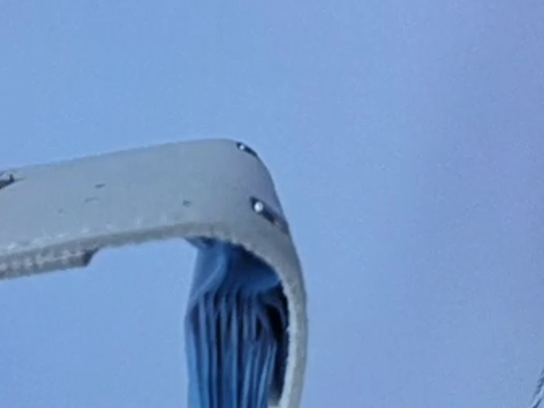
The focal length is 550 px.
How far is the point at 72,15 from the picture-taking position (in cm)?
72.1

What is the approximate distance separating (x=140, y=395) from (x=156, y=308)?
11.4cm

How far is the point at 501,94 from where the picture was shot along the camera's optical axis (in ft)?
2.134

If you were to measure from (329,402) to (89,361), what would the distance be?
0.301 metres

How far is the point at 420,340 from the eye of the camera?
2.044 ft

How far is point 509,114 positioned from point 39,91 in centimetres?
62.7

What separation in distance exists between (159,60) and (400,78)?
312mm

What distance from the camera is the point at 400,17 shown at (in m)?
0.675

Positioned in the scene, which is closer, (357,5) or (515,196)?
(515,196)

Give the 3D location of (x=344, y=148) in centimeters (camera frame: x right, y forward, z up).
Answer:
(8.7, 66.1, 6.7)

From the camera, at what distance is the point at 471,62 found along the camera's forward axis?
2.162ft

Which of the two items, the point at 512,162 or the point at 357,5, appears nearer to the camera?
the point at 512,162

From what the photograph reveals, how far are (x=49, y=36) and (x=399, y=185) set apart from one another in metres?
0.522

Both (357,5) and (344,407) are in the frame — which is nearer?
(344,407)

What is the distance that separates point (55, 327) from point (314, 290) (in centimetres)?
33.4

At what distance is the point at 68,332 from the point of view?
0.662m

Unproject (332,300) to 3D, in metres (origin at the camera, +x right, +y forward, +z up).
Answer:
(0.072, 0.639, -0.113)

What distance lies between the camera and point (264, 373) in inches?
2.71

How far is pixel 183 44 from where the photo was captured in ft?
2.288

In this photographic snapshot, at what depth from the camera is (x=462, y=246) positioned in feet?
2.075

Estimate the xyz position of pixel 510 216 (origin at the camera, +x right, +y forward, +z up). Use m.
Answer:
(0.291, 0.631, -0.016)
